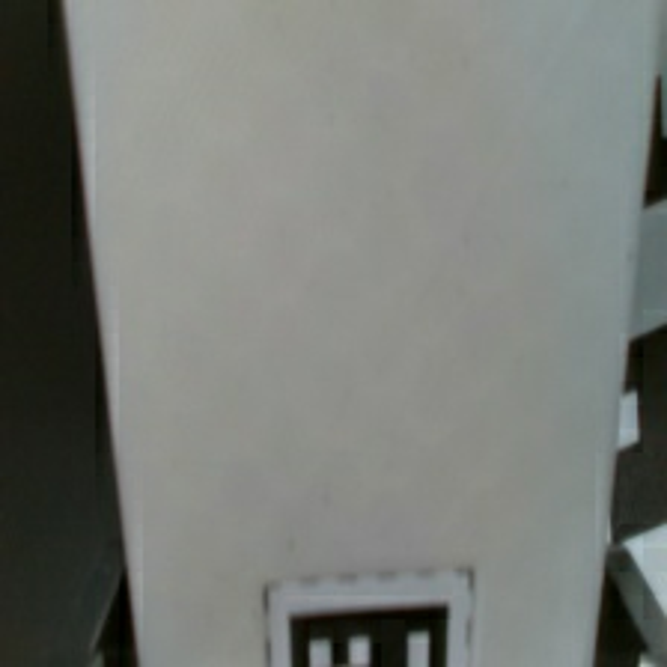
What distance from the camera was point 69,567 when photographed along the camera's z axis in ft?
0.315

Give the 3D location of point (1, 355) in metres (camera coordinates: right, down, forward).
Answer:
(-0.062, 0.003, 0.087)

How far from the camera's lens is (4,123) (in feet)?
0.259

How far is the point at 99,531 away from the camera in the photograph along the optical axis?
3.72 inches

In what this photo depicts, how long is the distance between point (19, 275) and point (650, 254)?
0.111 meters

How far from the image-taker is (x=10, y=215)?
0.270 feet

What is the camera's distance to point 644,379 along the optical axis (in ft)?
0.282

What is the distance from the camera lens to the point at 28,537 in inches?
3.72

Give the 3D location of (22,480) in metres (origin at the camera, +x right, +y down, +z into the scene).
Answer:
(-0.062, 0.017, 0.092)

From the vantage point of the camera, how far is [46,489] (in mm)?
92

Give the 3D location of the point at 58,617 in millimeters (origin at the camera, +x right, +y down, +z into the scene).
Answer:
(-58, 34, 98)

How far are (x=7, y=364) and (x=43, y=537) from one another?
0.069ft

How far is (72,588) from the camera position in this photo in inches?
3.81

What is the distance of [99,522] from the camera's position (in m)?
0.094

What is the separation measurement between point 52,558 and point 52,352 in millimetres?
26
